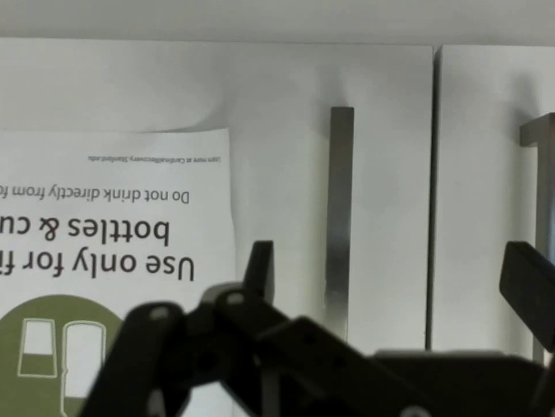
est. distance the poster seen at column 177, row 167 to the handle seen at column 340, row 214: 0.098m
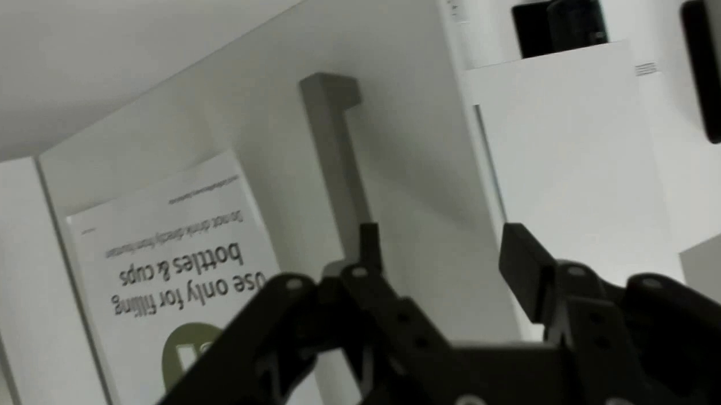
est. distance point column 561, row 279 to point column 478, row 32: 0.859m
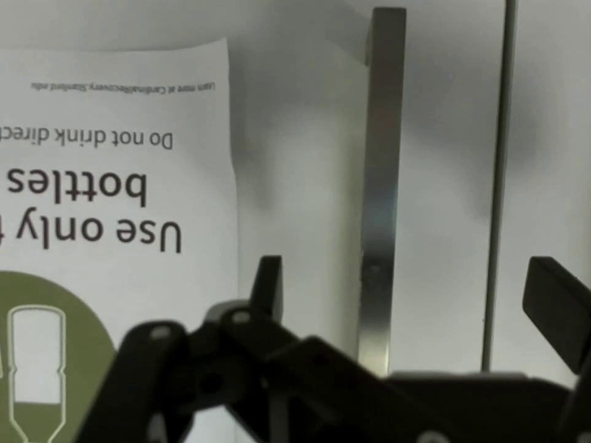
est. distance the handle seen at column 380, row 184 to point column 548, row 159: 0.081m
